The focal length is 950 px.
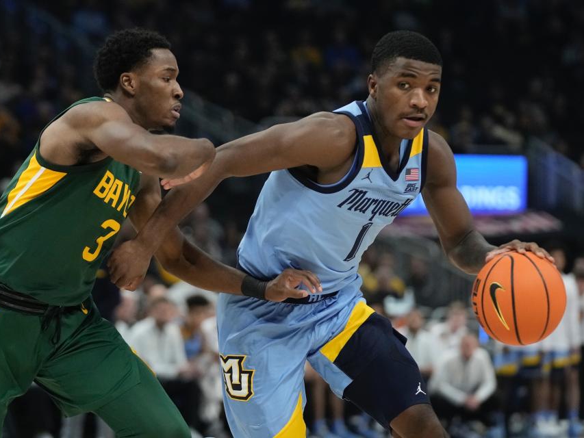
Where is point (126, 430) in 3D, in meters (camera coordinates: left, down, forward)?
(0.68, 0.87, 3.90)

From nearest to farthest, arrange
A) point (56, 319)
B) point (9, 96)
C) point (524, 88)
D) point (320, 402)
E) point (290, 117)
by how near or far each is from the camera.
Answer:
1. point (56, 319)
2. point (320, 402)
3. point (9, 96)
4. point (290, 117)
5. point (524, 88)

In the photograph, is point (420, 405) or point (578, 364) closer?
point (420, 405)

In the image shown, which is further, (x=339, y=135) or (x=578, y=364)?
(x=578, y=364)

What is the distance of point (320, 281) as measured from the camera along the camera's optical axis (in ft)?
14.2

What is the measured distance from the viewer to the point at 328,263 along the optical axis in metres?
4.30

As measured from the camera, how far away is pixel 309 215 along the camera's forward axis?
4169 millimetres

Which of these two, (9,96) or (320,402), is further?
(9,96)

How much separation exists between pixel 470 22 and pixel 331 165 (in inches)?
717

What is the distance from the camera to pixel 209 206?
13.5m

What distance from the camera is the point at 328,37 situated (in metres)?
19.2

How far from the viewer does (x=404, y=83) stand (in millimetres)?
4070

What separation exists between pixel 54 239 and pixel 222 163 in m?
0.76

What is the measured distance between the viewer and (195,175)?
3698 mm

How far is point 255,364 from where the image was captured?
4.27 m

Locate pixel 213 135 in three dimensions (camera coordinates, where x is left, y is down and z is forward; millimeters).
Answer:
(1095, -1166, 13181)

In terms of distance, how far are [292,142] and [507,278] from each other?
109 cm

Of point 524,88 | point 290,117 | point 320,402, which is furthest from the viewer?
point 524,88

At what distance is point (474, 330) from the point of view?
11.0 metres

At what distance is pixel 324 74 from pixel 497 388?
27.8 ft

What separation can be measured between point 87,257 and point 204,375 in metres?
4.98

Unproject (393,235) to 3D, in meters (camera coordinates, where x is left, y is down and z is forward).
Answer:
(-1.43, 0.23, 13.39)

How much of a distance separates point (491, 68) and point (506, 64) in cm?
44
